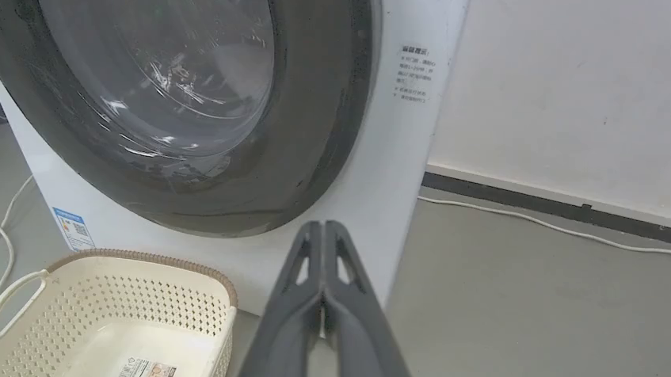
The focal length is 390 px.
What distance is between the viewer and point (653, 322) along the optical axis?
0.717 m

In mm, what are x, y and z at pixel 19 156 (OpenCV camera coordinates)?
(-858, -92, 1035)

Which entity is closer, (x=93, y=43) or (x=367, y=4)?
(x=367, y=4)

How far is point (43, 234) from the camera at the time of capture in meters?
0.801

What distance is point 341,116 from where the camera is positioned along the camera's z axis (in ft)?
1.146

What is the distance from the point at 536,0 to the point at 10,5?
31.73 inches

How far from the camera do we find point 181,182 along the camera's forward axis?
0.473 meters

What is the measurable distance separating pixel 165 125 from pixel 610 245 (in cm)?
93.4

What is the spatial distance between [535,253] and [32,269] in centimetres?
103.9

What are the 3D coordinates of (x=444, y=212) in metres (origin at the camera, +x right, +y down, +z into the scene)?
(0.263, 0.058, 0.938)

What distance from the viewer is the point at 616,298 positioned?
0.759 meters

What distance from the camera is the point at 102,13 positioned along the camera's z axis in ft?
1.621

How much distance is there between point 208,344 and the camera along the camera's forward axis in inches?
23.97

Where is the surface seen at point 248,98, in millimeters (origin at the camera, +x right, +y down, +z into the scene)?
(-101, -105, 477)

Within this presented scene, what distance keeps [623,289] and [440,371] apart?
0.451 m

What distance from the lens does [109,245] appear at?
0.673 meters

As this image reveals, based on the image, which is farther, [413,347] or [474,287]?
[474,287]

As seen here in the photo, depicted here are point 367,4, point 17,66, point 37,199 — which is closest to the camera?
point 367,4

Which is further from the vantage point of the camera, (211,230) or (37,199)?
(37,199)

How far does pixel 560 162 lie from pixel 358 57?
28.80 inches

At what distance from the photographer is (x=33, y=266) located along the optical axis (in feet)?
2.381

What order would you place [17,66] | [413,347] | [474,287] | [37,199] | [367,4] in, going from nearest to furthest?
[367,4]
[17,66]
[413,347]
[474,287]
[37,199]

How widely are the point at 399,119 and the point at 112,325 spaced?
1.902 feet
